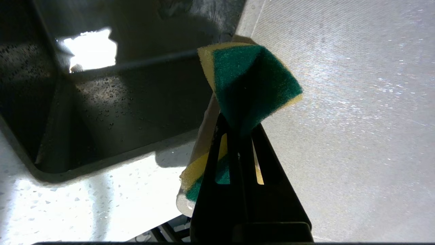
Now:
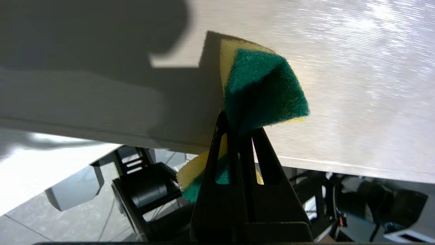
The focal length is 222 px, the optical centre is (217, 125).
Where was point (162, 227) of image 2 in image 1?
out of view
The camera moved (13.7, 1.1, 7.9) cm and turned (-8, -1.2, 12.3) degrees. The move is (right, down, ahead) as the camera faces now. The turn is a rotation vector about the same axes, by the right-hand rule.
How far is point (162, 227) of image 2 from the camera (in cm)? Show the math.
Same point in image 1: out of view, so can't triangulate
Depth ≈ 40.4 cm
